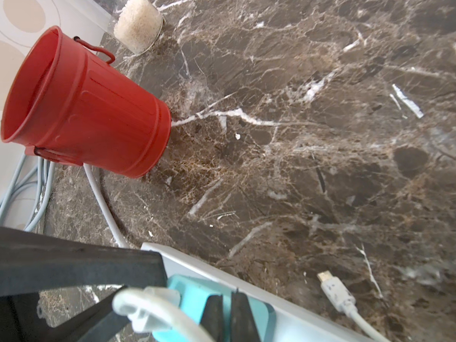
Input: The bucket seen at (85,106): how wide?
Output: approx. 8.9 centimeters
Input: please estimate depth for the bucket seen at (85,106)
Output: approx. 20.4 centimeters
